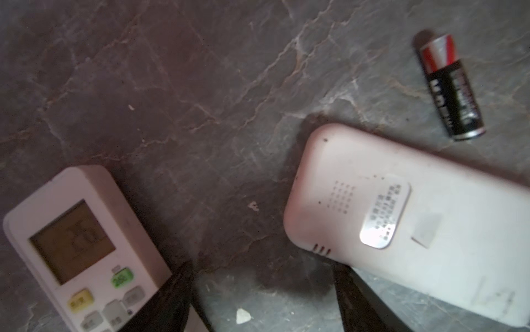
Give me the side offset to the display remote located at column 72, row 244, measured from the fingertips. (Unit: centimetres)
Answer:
left: 9.1 centimetres
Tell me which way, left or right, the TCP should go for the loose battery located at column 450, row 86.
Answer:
right
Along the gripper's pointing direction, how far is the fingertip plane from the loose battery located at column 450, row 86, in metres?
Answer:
0.021 metres
